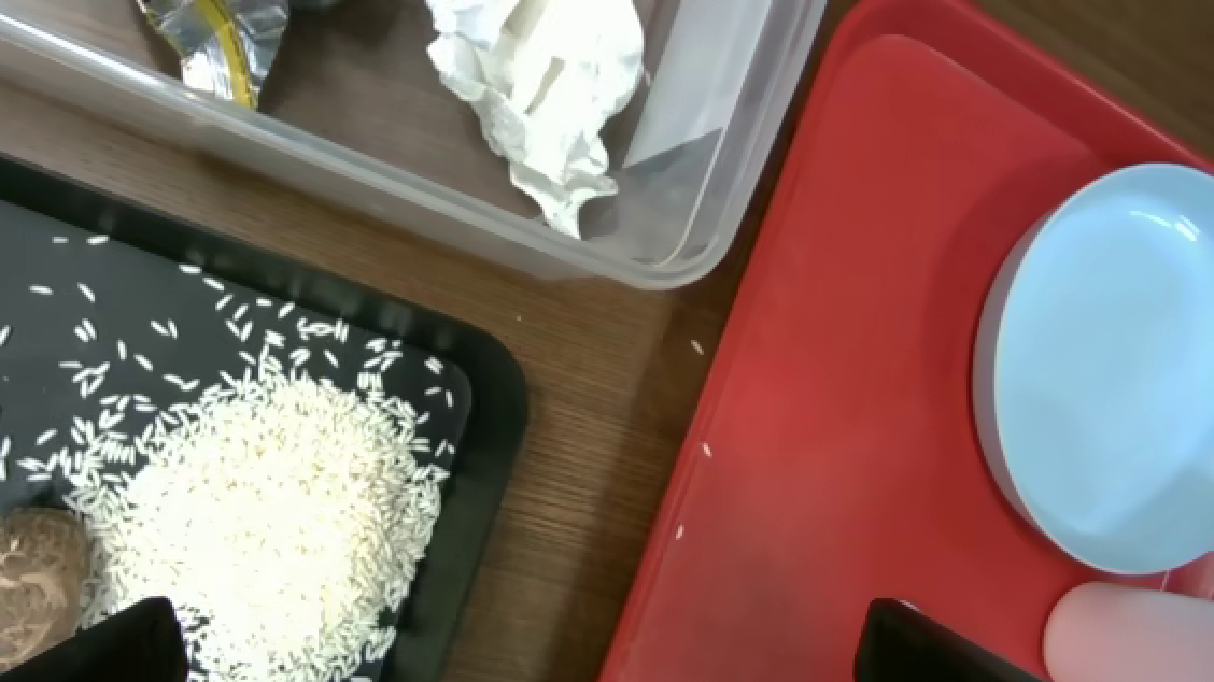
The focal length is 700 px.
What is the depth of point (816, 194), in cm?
28.6
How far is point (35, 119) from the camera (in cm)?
21.5
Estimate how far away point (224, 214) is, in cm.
23.1
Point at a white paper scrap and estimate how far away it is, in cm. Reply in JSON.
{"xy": [537, 57], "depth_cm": 21.8}
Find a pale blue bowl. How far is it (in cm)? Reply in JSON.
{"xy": [1096, 325], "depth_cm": 32.5}
